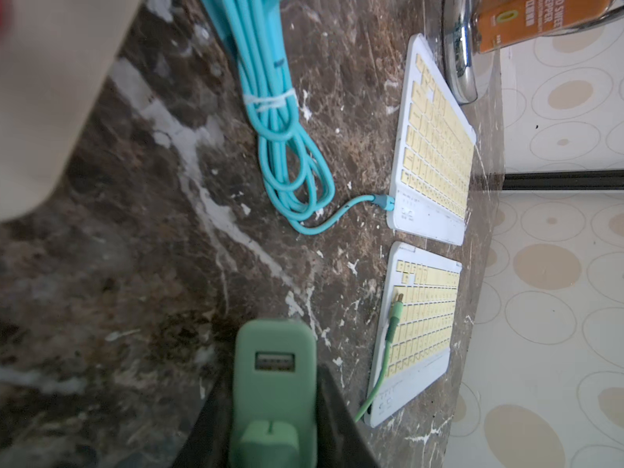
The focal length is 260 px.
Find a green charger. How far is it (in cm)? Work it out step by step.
Position in the image: (273, 390)
Opposite edges: (233, 393), (316, 393)
Apparent size = 316 - 233 = 83 px
Real size: about 2.5 cm
Distance = focal length * real size / apparent size = 260 * 2.5 / 83 = 7.8 cm
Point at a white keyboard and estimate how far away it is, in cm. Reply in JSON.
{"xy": [422, 275], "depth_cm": 26.9}
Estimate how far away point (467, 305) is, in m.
0.465
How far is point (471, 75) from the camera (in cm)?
28.1
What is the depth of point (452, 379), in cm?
44.6
